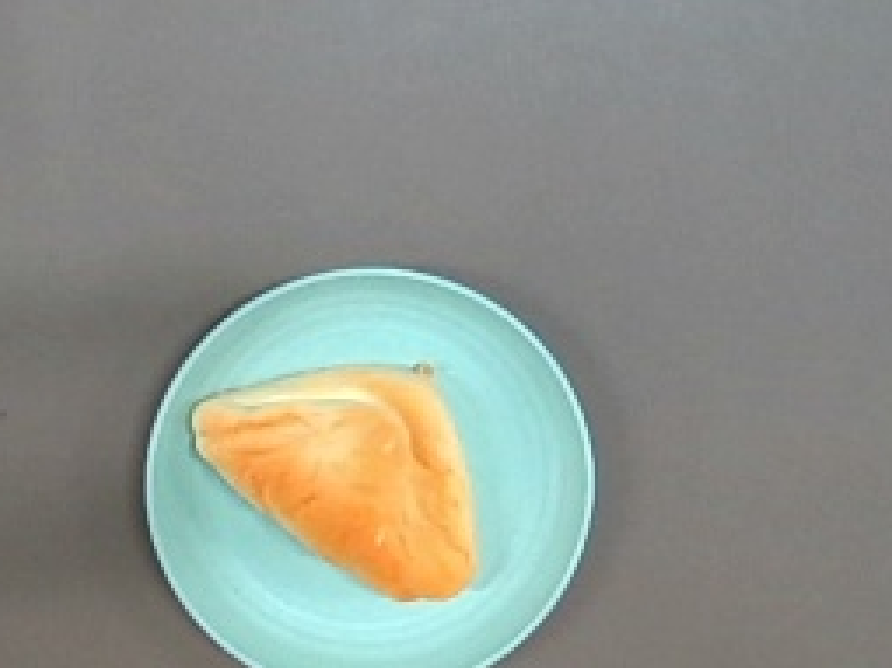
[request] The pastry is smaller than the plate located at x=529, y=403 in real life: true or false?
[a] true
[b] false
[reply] a
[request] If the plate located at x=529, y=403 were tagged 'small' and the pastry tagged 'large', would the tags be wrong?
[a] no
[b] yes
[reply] b
